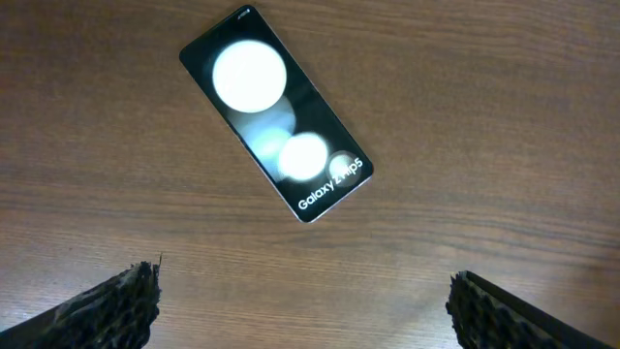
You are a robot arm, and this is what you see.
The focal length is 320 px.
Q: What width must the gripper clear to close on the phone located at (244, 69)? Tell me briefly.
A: roughly 7.0 centimeters
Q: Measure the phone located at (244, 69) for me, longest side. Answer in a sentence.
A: It's 16.5 centimeters long.
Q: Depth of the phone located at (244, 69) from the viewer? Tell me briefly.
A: Estimated at 24.2 centimeters.
